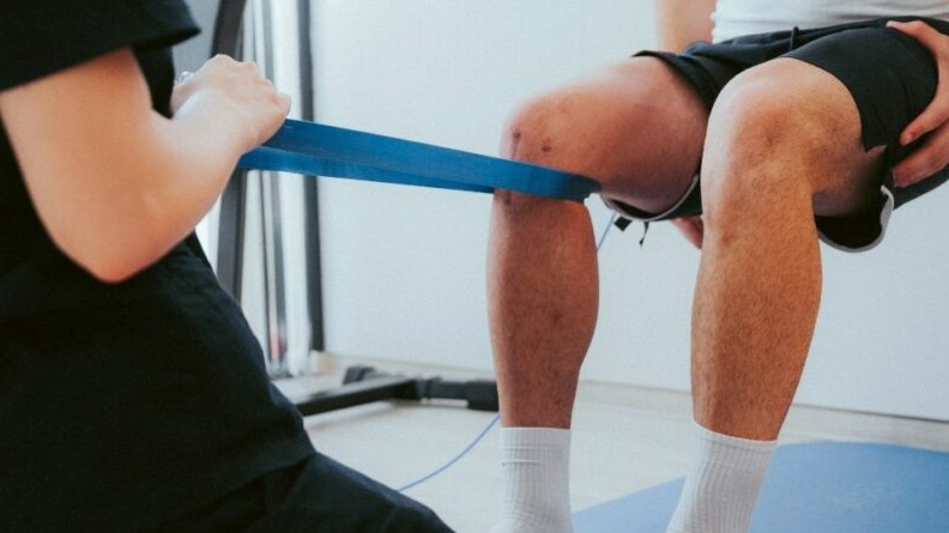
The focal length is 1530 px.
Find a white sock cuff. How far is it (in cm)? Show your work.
Pixel: (732, 440)
Opposite edges: (693, 430), (773, 449)
Apparent size = sqrt((773 - 693)^2 + (449 - 430)^2) = 82 px
Actual size: about 7.2 cm
Distance = focal length * actual size / apparent size = 1530 * 7.2 / 82 = 134.3 cm
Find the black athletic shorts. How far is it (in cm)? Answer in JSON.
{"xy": [870, 84], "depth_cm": 136.4}
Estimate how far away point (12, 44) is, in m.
0.861
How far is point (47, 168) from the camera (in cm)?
87.6
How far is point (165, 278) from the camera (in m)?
0.977
